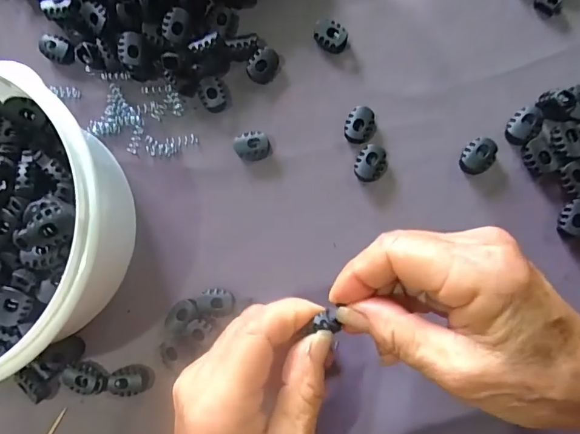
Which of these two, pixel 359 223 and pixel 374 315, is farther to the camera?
pixel 359 223

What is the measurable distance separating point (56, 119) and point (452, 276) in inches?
7.47

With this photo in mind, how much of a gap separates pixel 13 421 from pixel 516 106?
1.211 feet

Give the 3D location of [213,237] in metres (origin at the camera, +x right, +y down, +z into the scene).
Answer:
(-0.049, 0.013, 0.263)

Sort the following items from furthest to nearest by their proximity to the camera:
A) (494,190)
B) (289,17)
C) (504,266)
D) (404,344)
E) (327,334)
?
1. (289,17)
2. (494,190)
3. (327,334)
4. (404,344)
5. (504,266)

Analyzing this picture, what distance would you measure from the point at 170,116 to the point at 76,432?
8.28 inches

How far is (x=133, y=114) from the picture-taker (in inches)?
10.65

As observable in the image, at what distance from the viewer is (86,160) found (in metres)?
0.196

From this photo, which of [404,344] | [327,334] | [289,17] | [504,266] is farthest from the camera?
[289,17]

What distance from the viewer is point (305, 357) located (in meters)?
0.187

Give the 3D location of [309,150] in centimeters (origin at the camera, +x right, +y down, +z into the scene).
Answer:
(1.2, -4.3, 26.1)

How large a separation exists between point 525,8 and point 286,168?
0.178 meters

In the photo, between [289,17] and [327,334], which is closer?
[327,334]

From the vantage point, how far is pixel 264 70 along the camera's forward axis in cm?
26.1

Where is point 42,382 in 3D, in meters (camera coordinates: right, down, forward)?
(-0.153, 0.102, 0.254)

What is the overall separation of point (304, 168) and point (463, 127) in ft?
0.329

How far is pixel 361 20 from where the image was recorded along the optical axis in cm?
26.4

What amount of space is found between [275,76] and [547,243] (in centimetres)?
19.5

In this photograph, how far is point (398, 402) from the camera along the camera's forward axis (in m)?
0.242

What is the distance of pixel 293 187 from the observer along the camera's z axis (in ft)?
0.862

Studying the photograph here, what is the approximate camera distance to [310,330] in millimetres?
197

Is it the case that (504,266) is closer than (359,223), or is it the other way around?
(504,266)

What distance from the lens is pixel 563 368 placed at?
0.148m
